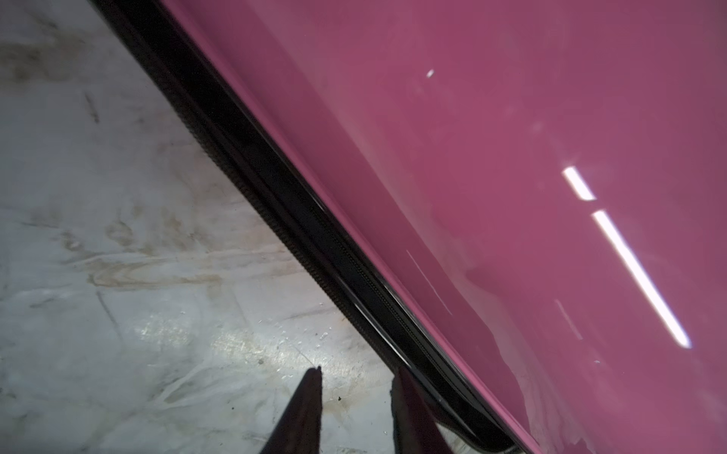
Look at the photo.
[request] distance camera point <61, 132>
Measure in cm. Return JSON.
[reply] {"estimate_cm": 15.7}
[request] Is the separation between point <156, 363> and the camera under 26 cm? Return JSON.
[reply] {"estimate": true}
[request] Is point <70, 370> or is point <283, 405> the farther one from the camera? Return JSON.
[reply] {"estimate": "point <283, 405>"}
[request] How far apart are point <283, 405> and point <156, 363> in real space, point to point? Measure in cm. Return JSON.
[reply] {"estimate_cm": 10.4}
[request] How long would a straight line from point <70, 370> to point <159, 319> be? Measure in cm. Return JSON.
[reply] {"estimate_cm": 5.6}
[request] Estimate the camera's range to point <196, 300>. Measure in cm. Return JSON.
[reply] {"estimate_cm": 19.1}
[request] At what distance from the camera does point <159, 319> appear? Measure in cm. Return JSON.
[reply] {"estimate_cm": 18.4}
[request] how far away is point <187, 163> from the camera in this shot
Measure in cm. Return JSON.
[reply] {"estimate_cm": 18.2}
